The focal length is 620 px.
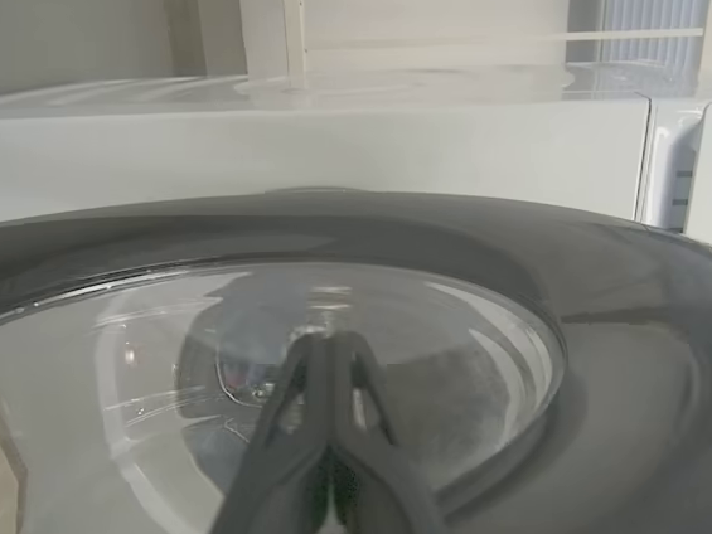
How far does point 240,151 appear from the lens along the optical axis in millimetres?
465

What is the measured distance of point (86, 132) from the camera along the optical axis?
1.552ft

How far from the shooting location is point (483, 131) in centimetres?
44.3

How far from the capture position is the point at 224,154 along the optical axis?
0.47 meters

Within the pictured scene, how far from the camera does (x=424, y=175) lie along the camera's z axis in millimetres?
455

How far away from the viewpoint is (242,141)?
461mm

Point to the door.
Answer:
(673, 403)
